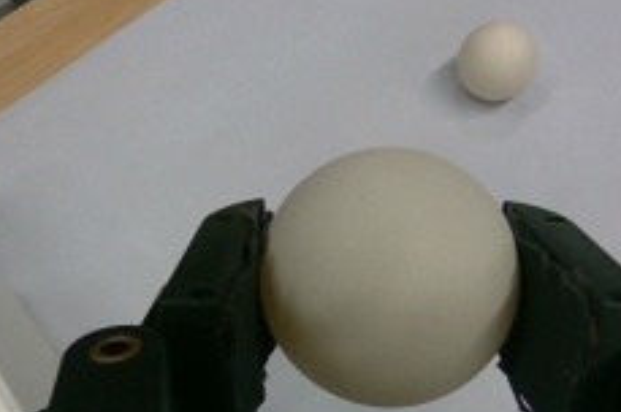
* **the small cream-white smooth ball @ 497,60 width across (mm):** 37
